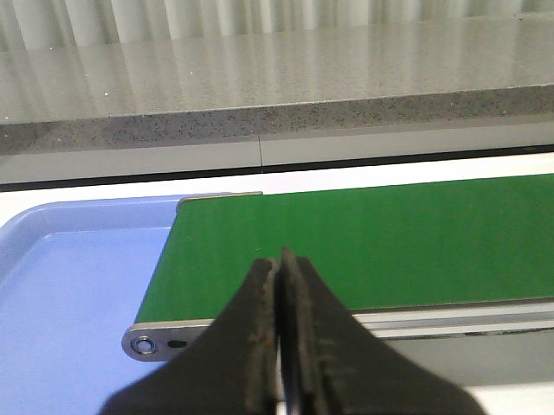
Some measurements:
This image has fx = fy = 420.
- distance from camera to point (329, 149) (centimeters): 57.4
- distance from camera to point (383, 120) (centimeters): 53.9
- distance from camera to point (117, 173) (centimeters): 58.6
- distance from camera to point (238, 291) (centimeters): 9.9
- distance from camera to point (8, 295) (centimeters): 38.9
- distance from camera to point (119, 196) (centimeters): 54.6
